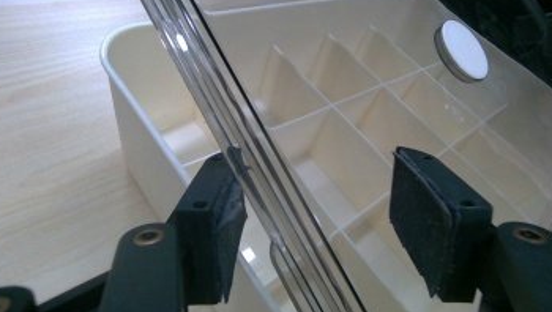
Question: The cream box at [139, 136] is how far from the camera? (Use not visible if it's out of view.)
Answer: 5.9 in

